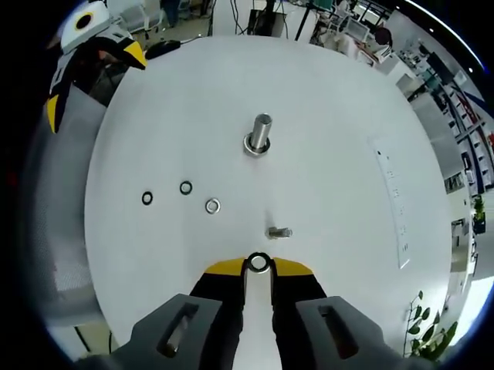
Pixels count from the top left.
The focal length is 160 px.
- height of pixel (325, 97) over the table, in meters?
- 0.000 metres
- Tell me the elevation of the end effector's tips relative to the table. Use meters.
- 0.065 metres
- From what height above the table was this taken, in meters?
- 0.201 metres
